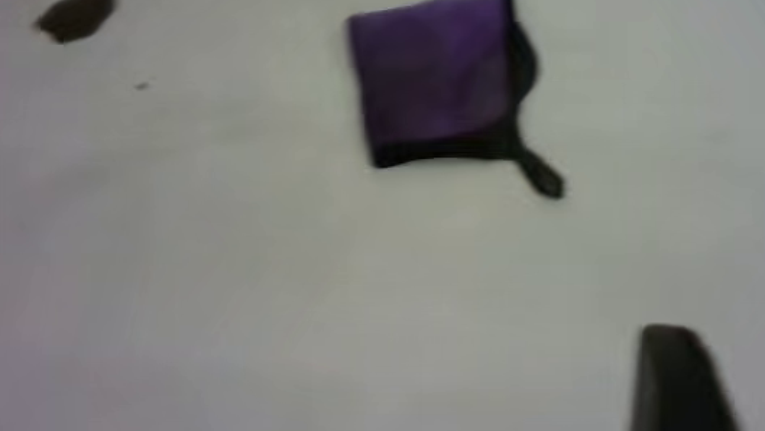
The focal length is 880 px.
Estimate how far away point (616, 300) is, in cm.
51.7
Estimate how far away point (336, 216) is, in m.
0.53
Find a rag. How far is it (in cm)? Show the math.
Location: (436, 73)
Endpoints: (364, 125), (528, 92)
Span in the image = √((528 - 364)² + (125 - 92)²) = 167 px
Real span ≈ 11.1 cm
Depth = focal length × real span / span in the image = 880 × 11.1 / 167 = 58.5 cm
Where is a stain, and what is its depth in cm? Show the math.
Location: (77, 13)
Endpoints: (41, 30), (115, 2)
Span in the image = √((115 - 41)² + (30 - 2)²) = 79 px
Real span ≈ 5.0 cm
Depth = focal length × real span / span in the image = 880 × 5.0 / 79 = 55.7 cm
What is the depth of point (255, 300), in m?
0.50
